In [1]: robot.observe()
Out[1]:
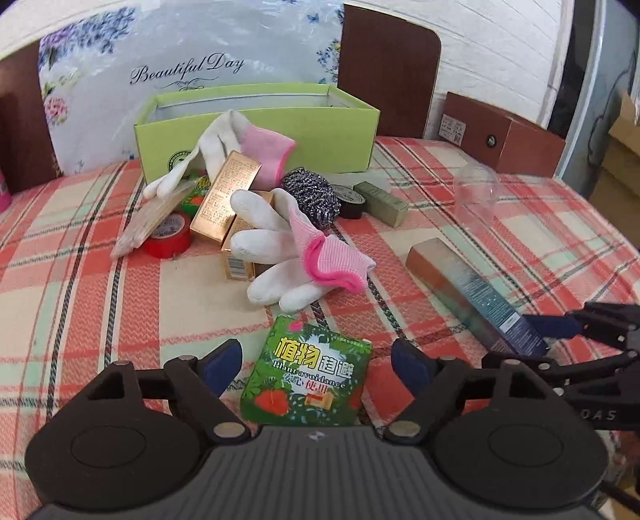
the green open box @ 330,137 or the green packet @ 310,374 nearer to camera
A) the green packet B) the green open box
A
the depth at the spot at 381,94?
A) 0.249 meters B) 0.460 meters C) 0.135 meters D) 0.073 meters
B
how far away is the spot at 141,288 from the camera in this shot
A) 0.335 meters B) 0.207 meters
B
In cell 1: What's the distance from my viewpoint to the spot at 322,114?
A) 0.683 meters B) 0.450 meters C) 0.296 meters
C
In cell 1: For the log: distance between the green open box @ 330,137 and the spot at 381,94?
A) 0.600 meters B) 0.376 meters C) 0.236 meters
C
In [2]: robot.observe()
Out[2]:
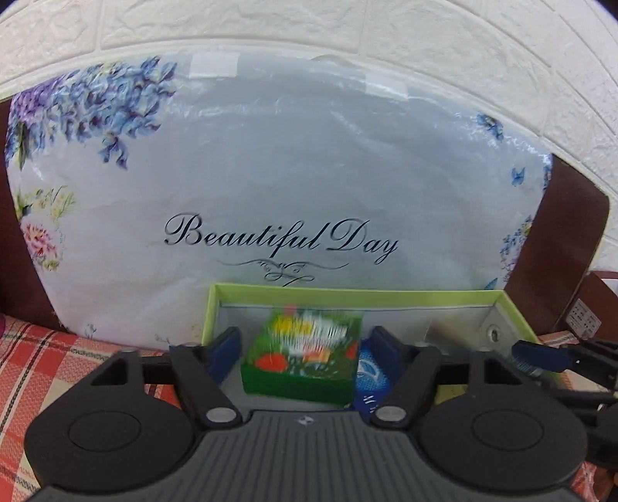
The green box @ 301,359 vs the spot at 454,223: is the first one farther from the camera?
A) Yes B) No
B
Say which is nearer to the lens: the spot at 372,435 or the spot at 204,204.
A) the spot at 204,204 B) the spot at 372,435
B
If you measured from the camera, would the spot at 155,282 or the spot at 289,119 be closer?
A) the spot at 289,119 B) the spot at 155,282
A
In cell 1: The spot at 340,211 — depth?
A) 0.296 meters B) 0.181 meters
A
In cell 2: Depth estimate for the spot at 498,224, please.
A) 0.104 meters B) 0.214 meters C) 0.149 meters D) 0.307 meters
B
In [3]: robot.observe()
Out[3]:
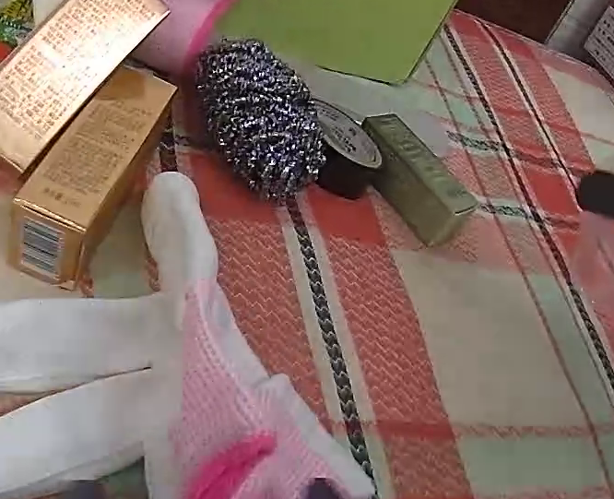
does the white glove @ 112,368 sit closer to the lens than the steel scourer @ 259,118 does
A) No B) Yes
B
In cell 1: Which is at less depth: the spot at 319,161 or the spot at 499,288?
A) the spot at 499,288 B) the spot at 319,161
A
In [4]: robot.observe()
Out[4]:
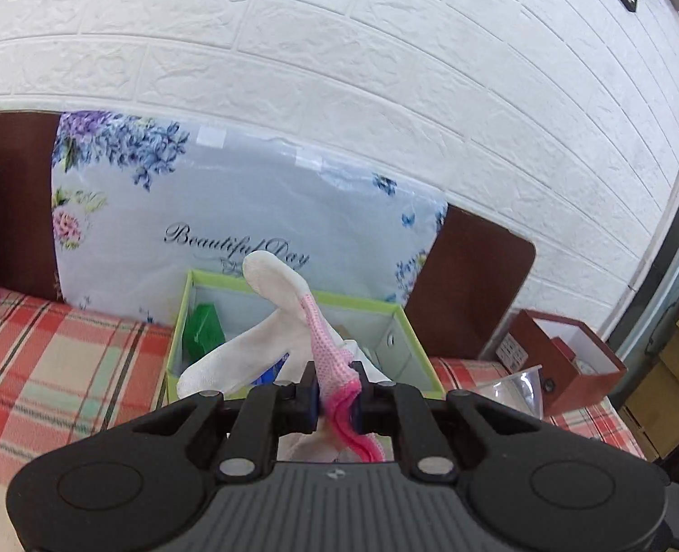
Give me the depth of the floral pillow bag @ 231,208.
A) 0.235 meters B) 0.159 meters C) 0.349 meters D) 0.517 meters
C
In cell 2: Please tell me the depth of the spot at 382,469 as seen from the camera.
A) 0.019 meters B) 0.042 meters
B
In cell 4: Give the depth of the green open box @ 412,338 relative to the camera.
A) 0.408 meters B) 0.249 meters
A
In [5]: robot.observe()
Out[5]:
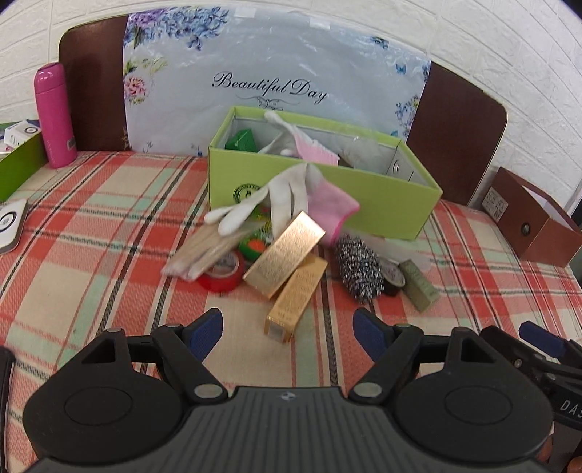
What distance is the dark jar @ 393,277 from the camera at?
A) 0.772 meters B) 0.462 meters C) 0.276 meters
C
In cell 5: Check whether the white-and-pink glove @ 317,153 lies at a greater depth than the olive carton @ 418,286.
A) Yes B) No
A
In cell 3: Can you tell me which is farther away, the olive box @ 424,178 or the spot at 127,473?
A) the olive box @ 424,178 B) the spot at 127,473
A
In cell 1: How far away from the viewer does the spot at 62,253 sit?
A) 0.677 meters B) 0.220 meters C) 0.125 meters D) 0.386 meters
B
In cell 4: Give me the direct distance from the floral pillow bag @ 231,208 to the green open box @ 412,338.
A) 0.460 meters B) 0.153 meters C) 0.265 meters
C
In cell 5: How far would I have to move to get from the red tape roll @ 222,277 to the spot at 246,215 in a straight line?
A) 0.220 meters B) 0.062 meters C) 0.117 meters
B
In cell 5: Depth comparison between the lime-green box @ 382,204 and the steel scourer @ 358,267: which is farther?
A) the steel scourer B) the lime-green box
B
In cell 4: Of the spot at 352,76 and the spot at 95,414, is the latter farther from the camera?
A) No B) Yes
A
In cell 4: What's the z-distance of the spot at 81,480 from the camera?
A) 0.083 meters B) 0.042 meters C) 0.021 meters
B
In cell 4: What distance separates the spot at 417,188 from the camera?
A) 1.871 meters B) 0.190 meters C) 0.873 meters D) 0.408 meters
D
